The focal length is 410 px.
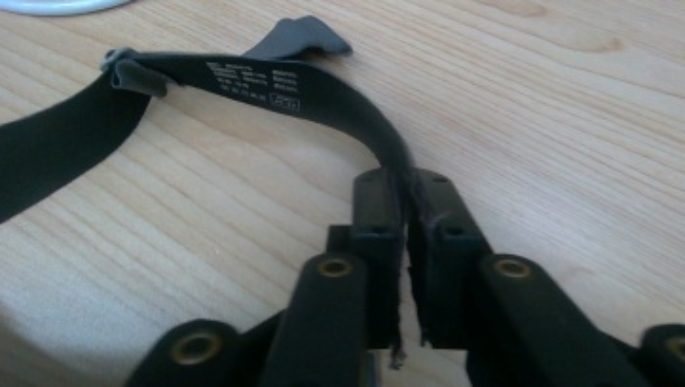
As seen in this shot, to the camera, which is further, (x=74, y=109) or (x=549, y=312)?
(x=74, y=109)

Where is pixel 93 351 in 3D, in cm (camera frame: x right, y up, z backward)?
(-7.9, -5.0, -13.4)

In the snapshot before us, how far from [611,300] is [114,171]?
181 mm

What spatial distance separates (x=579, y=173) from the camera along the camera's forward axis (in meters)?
0.151

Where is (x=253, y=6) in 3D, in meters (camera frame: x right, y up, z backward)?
(-0.037, 0.078, -0.172)

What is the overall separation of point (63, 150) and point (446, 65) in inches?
5.54

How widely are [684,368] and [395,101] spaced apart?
0.125 metres

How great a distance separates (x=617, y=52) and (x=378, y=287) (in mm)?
159

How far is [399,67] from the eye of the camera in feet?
0.536

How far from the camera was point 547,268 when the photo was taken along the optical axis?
0.141 m

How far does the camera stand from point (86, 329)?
13.6 cm

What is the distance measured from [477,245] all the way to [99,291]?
12.5 centimetres

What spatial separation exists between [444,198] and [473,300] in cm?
2.5

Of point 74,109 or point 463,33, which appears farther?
point 463,33

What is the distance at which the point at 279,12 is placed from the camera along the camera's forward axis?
0.171 meters

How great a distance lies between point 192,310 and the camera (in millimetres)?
138

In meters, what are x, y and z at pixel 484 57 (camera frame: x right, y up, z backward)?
(0.058, 0.055, -0.165)

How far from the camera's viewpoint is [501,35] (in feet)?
0.551

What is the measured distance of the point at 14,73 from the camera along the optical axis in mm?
163

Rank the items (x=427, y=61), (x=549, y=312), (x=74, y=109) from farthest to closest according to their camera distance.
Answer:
1. (x=427, y=61)
2. (x=74, y=109)
3. (x=549, y=312)

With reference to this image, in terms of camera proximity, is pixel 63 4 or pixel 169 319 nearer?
pixel 169 319

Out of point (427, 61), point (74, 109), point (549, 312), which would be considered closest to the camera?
point (549, 312)

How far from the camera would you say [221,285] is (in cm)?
14.0
